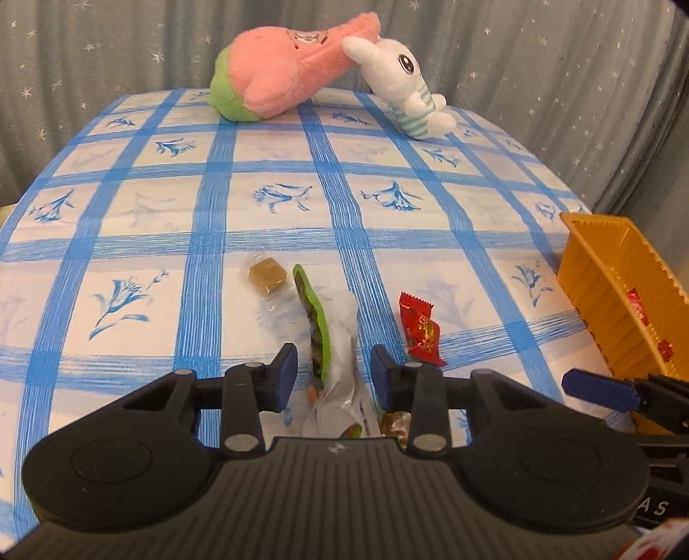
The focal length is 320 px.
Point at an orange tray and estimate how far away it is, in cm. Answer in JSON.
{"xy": [603, 276], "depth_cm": 20.5}
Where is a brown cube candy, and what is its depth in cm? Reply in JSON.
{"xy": [267, 276], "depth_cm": 20.9}
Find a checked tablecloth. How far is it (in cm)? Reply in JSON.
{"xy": [388, 207], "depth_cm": 29.6}
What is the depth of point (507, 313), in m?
0.235
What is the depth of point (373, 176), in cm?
33.0
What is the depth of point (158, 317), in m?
0.183
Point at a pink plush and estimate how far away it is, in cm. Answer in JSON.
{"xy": [280, 73], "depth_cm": 31.1}
